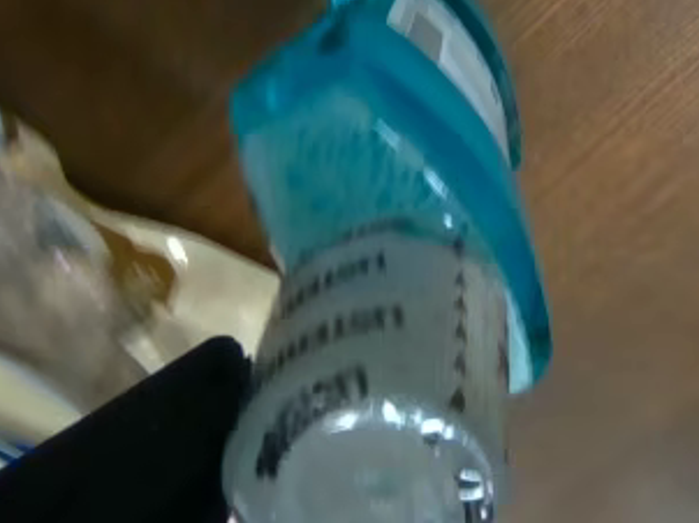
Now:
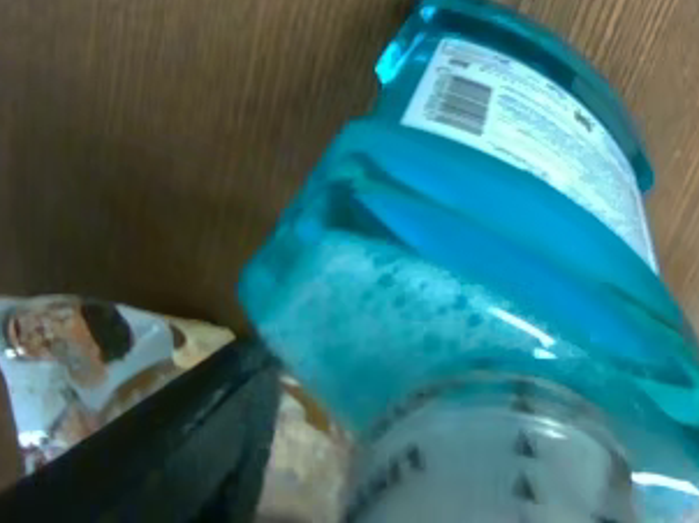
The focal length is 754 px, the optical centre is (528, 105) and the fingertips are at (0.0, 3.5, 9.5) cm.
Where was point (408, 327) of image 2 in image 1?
[374, 179]
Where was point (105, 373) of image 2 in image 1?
out of view
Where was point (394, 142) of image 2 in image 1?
[384, 37]
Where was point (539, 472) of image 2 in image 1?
[467, 295]
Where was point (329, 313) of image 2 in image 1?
[315, 144]
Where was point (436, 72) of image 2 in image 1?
out of view
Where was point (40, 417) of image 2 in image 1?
out of view
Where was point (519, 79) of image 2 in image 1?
[460, 37]
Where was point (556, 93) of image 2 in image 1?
[481, 62]
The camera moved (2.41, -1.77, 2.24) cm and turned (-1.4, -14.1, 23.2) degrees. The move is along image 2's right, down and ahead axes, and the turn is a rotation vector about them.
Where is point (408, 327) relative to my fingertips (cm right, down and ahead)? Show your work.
Same point in image 1: (374, 179)
Lens distortion: small
Without the rotation = (374, 179) rotated by (1.4, 14.1, -23.2) degrees = (594, 177)
Shift in x = 594 - 408 = 186 px
Pixels from centre = 594 - 528 = 66 px
Depth = (focal length · move right - pixels from centre · move ahead) / shift = (754 · 2.41 - 66 · 2.24) / 186 = (1817.14 - 147.84) / 186 = 1669.3 / 186 = 9.0 cm
Right of the camera = (x - centre x) · depth / focal length = (408 - 528) · 9.0 / 754 = -1.4 cm
Down from the camera = (y - centre y) · depth / focal length = (327 - 105) · 9.0 / 754 = 2.6 cm
From the fingertips = (right, down, depth) - fingertips = (-1.4, 2.6, 9.0) - (0.0, 3.5, 9.5) = (-1.4, -0.9, -0.5) cm
Would the fingertips close on that exact spot? yes
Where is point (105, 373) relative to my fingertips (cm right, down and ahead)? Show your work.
Same point in image 1: out of view, so can't triangulate
Estimated depth ≈ 22.4 cm
Right of the camera ≈ -12.7 cm
Down from the camera ≈ 8.1 cm
From the fingertips = (right, down, depth) - fingertips = (-12.7, 8.1, 22.4) - (0.0, 3.5, 9.5) = (-12.7, 4.6, 12.9) cm
Would the fingertips close on that exact spot? no
